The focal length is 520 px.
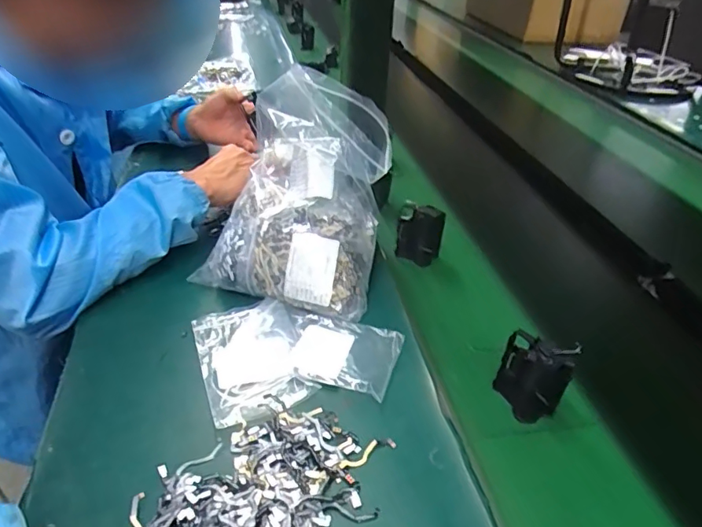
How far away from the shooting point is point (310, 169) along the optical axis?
1.756ft

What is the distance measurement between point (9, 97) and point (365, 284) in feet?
1.561

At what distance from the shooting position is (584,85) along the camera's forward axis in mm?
1266

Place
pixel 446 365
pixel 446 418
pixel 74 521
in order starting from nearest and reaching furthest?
1. pixel 74 521
2. pixel 446 418
3. pixel 446 365

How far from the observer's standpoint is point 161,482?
38.7 centimetres

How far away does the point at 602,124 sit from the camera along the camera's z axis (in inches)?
47.61

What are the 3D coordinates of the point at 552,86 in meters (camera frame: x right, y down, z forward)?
(0.509, -0.450, 1.338)

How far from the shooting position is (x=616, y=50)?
4.426 feet

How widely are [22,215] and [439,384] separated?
456 millimetres

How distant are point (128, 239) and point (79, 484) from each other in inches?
10.45

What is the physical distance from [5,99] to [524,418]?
2.190 feet

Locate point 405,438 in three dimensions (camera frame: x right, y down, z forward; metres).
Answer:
(0.044, 0.143, 0.426)

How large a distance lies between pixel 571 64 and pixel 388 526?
51.00 inches

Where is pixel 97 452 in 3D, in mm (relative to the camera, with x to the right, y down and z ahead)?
(-207, 155, 411)

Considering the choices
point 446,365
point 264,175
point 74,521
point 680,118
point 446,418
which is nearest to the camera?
point 74,521

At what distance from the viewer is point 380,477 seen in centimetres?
39.7

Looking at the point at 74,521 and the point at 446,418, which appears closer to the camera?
the point at 74,521

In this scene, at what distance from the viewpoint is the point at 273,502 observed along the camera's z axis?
37.2cm

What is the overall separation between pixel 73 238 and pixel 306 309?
10.51 inches

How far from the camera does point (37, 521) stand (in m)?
0.361

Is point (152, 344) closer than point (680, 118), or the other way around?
point (152, 344)

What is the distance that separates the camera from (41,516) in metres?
0.364
